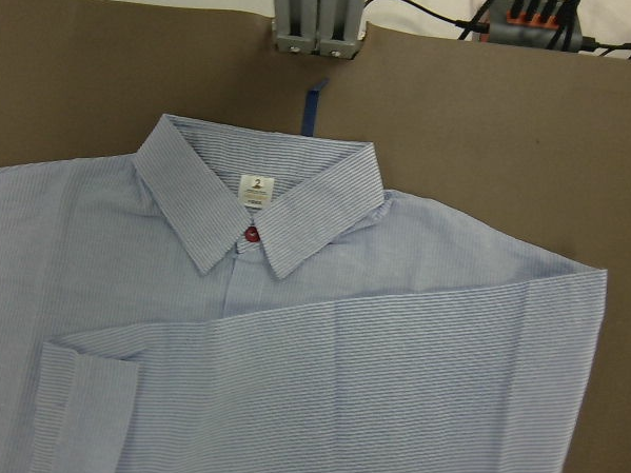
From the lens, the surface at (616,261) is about 0.374 m away.
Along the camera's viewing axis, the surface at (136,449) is 0.348 m out.
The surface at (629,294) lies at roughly 0.371 m from the camera.
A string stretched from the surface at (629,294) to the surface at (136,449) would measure 0.384 m.
